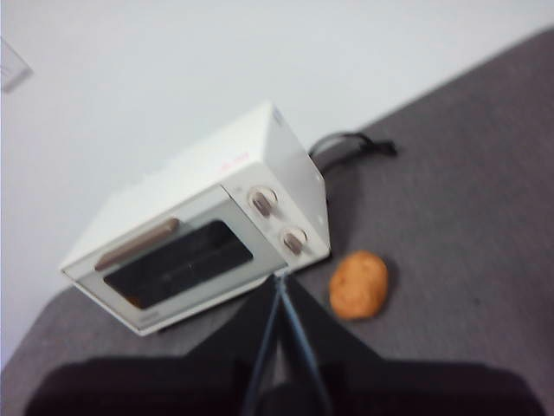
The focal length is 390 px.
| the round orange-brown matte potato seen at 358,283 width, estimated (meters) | 0.066 |
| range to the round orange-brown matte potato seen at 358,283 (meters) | 0.435 |
